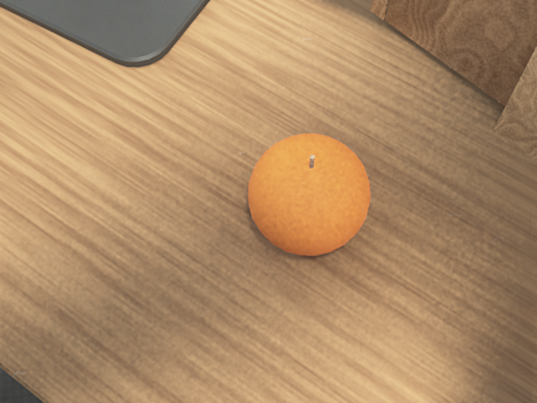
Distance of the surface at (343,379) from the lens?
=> 37.4 centimeters
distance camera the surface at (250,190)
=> 37.9 centimeters
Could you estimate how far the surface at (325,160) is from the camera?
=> 36.3 centimeters
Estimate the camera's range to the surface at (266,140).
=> 44.2 centimeters
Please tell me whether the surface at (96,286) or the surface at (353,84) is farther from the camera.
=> the surface at (353,84)
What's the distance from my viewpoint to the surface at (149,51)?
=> 46.2 centimeters
